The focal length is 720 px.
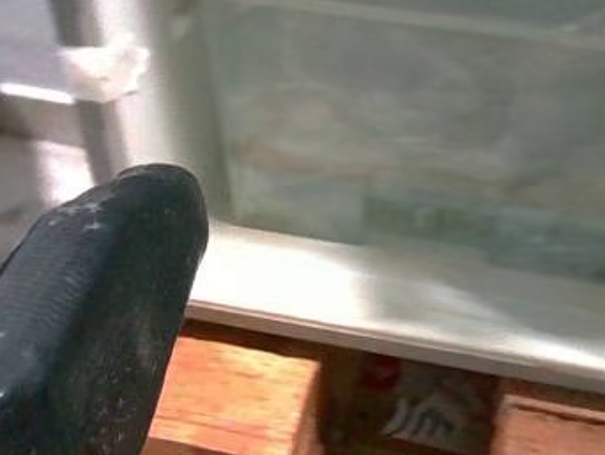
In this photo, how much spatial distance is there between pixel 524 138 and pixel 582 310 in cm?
15.8

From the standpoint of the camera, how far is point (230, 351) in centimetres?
61.2

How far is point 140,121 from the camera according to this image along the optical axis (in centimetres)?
50.0

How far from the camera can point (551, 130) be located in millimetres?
493

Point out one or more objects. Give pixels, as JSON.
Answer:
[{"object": "clear crisper drawer", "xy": [448, 114]}]

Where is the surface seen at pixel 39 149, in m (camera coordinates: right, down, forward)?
(-0.388, -0.119, 1.113)

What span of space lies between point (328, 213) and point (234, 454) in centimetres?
19.8

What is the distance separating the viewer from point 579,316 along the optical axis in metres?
0.563

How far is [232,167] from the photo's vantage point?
59.6cm

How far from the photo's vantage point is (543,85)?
47.0 centimetres

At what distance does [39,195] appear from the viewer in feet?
3.411

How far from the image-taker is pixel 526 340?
0.550 metres

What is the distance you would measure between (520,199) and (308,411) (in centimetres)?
24.2

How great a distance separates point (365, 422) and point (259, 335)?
0.217 metres

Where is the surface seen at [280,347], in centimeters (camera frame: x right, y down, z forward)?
(-1.7, 9.8, 61.3)

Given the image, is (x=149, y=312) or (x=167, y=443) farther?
(x=167, y=443)

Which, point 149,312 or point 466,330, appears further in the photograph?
point 466,330

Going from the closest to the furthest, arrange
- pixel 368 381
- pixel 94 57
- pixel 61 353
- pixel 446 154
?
pixel 61 353 < pixel 94 57 < pixel 446 154 < pixel 368 381
